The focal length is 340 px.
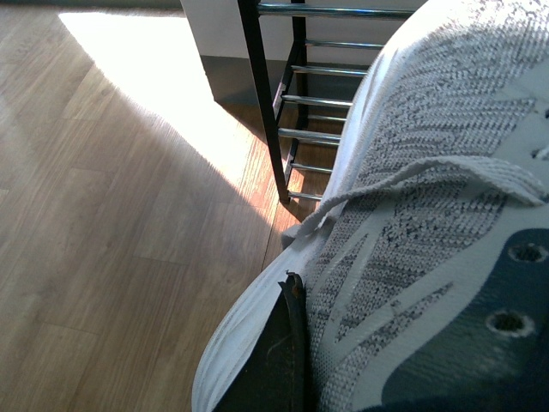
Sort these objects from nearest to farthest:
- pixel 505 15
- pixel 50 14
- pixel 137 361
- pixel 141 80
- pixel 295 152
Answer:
pixel 505 15
pixel 137 361
pixel 295 152
pixel 141 80
pixel 50 14

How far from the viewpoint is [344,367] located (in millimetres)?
64

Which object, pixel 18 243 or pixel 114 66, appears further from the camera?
pixel 114 66

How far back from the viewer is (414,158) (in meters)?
0.089

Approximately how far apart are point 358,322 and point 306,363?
15 millimetres

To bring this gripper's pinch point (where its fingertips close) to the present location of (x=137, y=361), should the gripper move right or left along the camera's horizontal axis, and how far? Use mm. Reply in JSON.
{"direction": "left", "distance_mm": 217}

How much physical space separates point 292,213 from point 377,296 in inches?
20.88

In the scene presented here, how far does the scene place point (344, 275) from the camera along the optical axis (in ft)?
0.266

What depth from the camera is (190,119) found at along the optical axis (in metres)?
0.750

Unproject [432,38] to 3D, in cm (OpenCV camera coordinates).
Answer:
(5.2, -5.6, 11.1)

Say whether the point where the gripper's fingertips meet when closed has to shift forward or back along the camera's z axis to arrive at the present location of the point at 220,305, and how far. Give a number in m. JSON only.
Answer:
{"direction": "forward", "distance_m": 0.440}

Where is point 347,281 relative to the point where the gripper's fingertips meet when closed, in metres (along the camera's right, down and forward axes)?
(0.008, -0.005, -0.022)

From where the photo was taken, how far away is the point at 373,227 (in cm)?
8.4

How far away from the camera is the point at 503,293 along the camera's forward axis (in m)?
0.061

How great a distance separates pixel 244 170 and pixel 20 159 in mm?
512

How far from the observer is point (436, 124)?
0.092 m

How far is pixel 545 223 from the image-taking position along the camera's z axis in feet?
0.206

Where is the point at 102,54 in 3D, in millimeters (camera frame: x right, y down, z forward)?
(-462, -419, 914)

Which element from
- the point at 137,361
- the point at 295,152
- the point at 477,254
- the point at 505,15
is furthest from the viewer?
the point at 295,152

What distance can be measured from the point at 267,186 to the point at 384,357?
1.905 ft

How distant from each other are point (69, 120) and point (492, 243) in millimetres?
920

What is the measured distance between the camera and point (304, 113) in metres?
0.635

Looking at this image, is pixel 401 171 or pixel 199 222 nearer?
pixel 401 171

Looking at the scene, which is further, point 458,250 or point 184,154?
point 184,154

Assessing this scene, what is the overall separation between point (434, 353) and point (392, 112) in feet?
0.240

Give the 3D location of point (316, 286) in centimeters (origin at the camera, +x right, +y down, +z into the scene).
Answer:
(1.0, 1.9, 8.4)

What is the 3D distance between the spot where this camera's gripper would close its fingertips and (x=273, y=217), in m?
0.502
